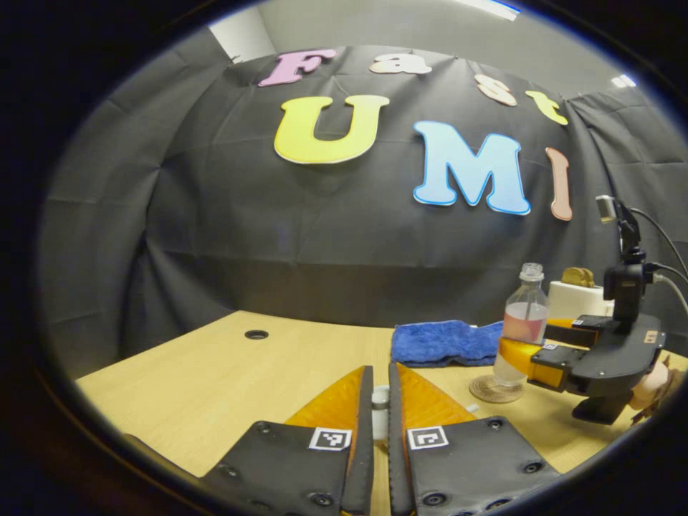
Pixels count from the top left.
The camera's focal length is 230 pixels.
**Calculate the distance from point (282, 375) to point (262, 316). Report lengths in cm.**
34.1

**Is point (262, 316) farther from the camera than point (441, 355), or is it the other way around?**
point (262, 316)

**please estimate depth for point (456, 156)
Report lengths in cm.**
55.8

**Say the depth of point (418, 215). Report lengths in cm.**
57.0

**Identify the one closer to the camera: point (282, 375) or point (362, 413).**
point (362, 413)

**How far into the scene is point (346, 300), counting from the camera in cm?**
60.5

